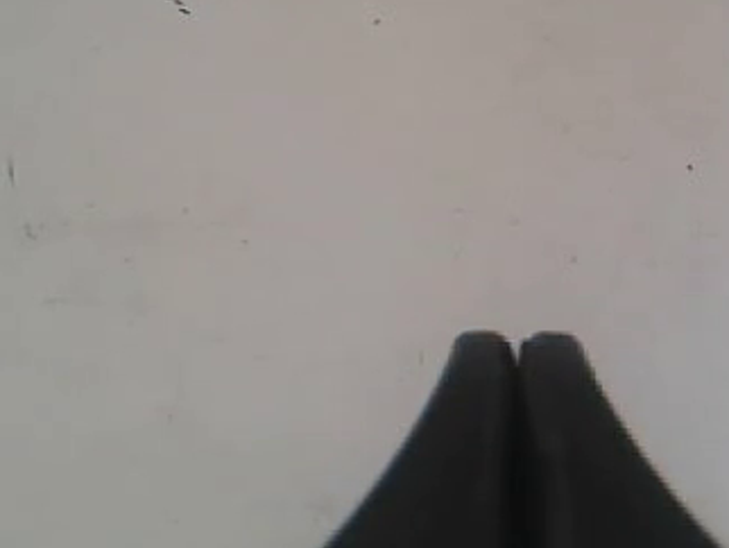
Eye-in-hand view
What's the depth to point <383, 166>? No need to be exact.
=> In this image, the depth of point <383, 166> is roughly 278 mm.
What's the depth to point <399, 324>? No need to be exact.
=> In this image, the depth of point <399, 324> is roughly 255 mm.
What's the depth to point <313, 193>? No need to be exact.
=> In this image, the depth of point <313, 193> is roughly 268 mm.
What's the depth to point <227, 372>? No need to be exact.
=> In this image, the depth of point <227, 372> is roughly 239 mm.
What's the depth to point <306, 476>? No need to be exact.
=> In this image, the depth of point <306, 476> is roughly 230 mm.
